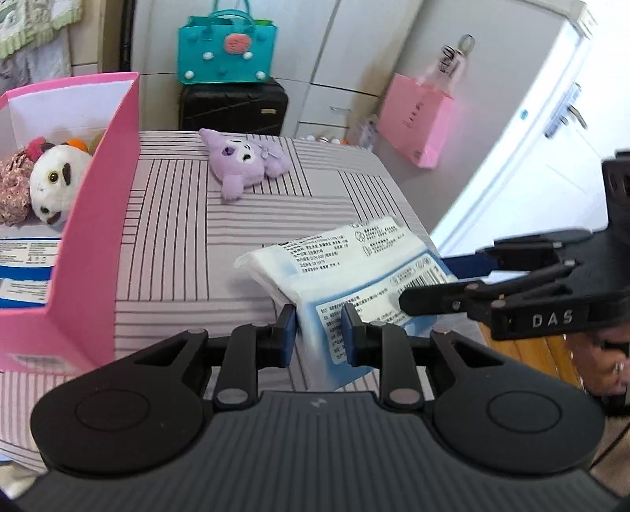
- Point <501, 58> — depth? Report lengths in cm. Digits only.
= 61.6
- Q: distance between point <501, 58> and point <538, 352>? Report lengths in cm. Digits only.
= 139.3
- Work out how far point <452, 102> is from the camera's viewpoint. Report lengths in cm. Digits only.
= 77.3
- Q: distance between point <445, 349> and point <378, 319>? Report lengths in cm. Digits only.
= 8.5
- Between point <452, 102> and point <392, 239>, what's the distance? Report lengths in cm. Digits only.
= 79.9
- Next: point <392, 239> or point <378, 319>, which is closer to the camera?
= point <378, 319>
